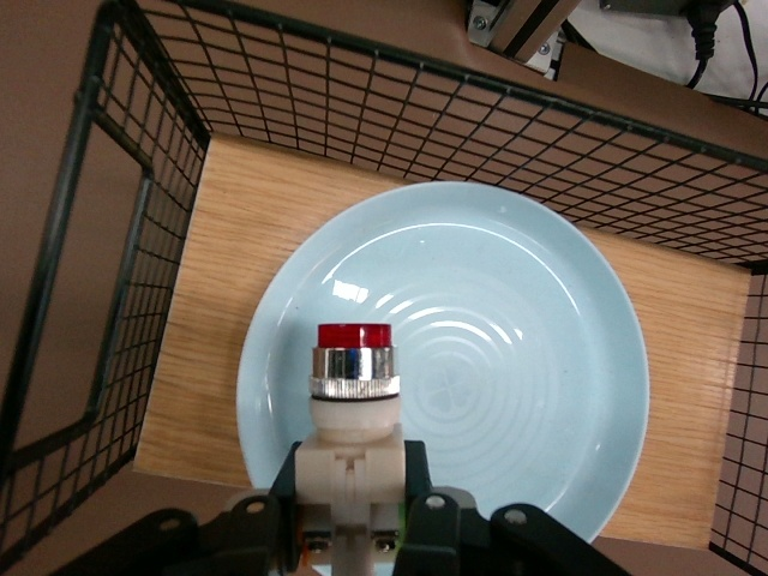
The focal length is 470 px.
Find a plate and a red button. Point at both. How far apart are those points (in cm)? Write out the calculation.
Plate: pixel (519, 336), depth ≈ 23.0 cm
Red button: pixel (331, 335), depth ≈ 13.7 cm
Offset in the image plane ≈ 8.2 cm
Depth offset = 23.0 − 13.7 = 9.3 cm
Distance = √(offset in the image plane² + depth offset²) = √(8.2² + 9.3²) = 12.4 cm
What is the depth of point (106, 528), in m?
0.339
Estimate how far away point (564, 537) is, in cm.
10.1
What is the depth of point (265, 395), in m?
0.199
